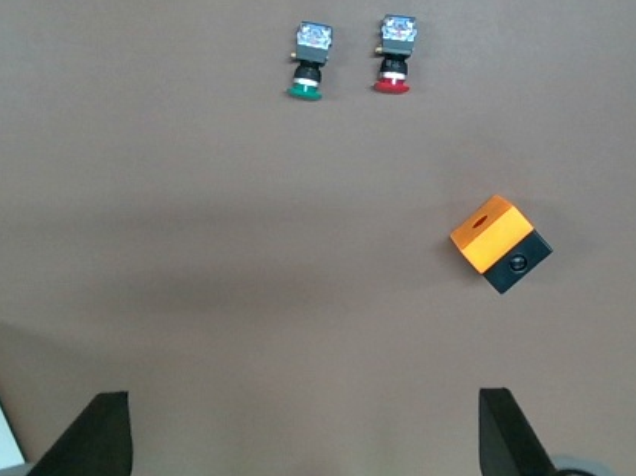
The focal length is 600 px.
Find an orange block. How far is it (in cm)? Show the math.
Location: (498, 227)
Edge pixels: (464, 256), (517, 209)
Size in pixels = sqrt((517 - 464)^2 + (256 - 209)^2) = 71 px
Physical size ≈ 7.1 cm
Depth = focal length * physical size / size in pixels = 600 * 7.1 / 71 = 60.0 cm
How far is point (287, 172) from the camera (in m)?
0.68
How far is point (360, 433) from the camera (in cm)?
72.4
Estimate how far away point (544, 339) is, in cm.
70.3
